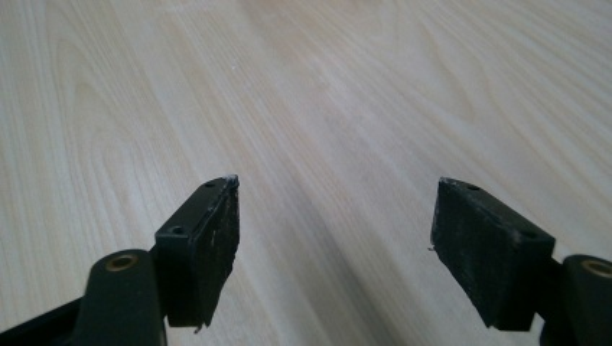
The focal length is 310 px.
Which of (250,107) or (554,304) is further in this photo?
(250,107)

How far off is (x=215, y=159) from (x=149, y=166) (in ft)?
0.118

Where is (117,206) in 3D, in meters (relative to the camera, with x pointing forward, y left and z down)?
(0.157, 0.094, 0.017)

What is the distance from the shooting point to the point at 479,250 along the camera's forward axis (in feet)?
0.254

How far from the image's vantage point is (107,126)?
17.5 cm

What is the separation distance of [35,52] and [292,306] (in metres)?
0.228

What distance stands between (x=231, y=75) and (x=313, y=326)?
0.449 feet

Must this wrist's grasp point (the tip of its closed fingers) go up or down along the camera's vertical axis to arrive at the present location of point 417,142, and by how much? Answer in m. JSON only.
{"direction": "up", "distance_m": 0.021}

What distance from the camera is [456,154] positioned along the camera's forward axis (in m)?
0.148

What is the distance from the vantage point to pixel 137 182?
6.33 inches

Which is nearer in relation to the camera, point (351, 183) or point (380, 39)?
point (351, 183)

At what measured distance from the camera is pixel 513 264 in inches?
2.61

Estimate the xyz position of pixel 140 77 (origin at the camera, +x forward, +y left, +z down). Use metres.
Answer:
(0.186, 0.098, -0.057)

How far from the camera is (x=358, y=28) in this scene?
18.2cm

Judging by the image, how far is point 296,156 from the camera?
156mm

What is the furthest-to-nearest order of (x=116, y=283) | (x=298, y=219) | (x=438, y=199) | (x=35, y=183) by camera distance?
(x=35, y=183) > (x=298, y=219) > (x=438, y=199) > (x=116, y=283)

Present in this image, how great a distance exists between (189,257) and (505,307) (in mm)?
70

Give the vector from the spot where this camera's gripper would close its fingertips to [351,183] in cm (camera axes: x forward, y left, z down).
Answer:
(3.6, -1.3, -0.1)

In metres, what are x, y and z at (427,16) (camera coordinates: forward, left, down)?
(0.180, -0.071, -0.090)

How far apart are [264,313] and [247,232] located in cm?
3.6

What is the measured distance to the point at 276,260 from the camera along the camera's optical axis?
139 mm

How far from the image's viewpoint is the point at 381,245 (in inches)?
5.37

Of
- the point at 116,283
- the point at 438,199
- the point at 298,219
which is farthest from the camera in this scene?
the point at 298,219

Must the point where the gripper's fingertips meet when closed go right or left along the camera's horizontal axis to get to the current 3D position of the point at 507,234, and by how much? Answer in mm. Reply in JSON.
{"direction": "right", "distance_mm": 35}

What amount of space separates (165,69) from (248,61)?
0.051 m

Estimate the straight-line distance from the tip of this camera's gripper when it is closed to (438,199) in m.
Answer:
0.036
